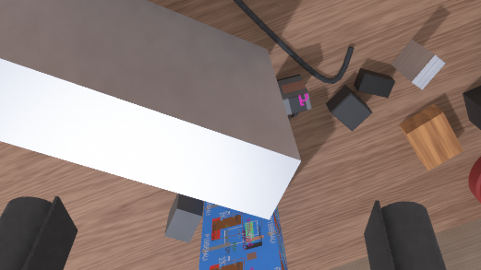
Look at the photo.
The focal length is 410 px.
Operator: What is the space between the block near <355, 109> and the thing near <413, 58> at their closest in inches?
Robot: 1.8 inches
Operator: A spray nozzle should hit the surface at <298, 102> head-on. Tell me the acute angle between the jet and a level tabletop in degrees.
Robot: 90 degrees
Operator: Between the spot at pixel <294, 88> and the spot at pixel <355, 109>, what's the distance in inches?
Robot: 2.8 inches
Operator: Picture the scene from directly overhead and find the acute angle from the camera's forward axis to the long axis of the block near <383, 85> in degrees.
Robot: 73 degrees
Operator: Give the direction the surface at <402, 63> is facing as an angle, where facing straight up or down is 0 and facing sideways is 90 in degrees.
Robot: 90 degrees
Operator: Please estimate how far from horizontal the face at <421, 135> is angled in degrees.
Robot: 0 degrees
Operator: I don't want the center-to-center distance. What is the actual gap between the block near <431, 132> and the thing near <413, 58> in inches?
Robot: 2.2 inches
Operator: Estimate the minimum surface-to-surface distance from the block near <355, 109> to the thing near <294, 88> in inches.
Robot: 1.2 inches
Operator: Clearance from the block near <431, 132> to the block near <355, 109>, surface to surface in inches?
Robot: 1.9 inches
